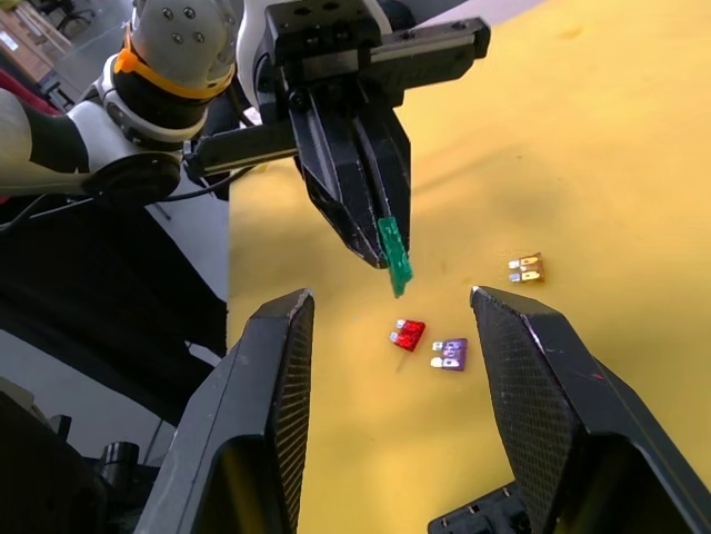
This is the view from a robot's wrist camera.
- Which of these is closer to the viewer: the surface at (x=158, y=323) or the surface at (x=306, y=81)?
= surface at (x=306, y=81)
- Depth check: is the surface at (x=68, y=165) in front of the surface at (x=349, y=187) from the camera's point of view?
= No.
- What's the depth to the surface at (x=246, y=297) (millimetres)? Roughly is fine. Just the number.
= 330
